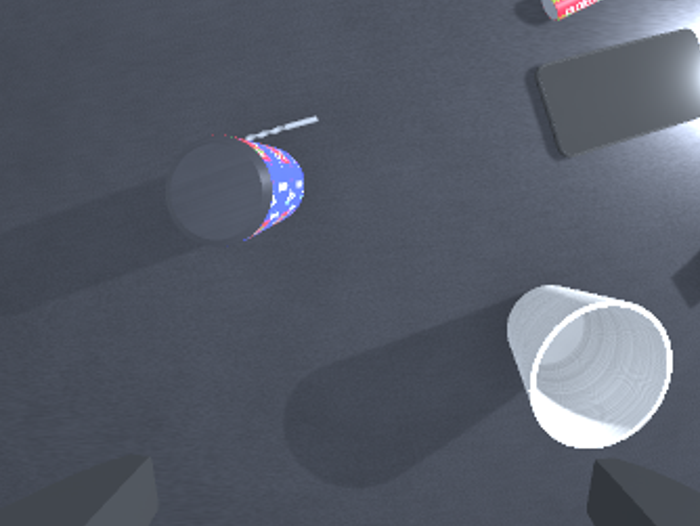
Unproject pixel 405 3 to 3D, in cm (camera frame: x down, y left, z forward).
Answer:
(-18.2, -3.8, 36.1)

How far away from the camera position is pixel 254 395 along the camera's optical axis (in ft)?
1.35

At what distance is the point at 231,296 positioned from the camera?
399 mm

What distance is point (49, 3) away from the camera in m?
0.37

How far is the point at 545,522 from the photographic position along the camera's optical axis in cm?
42.2

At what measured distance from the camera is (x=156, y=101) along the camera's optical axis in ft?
1.24

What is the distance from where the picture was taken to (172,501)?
0.43 m

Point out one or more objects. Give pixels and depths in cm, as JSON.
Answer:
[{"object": "phone", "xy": [625, 91], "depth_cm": 35.6}, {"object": "cup", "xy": [589, 363], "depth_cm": 36.6}]

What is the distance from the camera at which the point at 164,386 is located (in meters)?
0.41

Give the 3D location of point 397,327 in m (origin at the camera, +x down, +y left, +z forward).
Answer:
(0.047, -0.034, 0.398)

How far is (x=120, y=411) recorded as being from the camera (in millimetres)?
418
